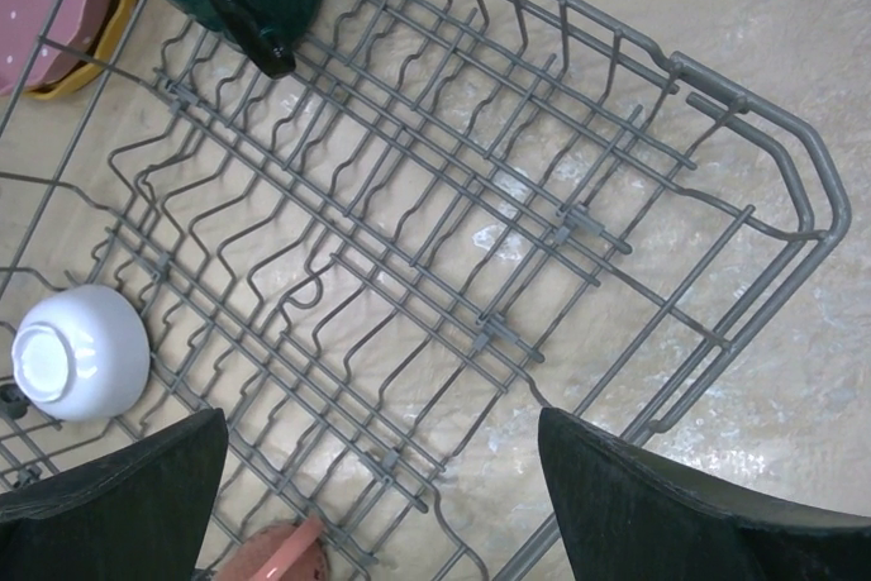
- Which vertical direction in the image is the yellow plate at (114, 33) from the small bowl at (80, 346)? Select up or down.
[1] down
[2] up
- 2
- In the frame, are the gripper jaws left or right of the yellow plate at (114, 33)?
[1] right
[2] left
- 1
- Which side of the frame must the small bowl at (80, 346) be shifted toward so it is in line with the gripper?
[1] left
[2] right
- 2
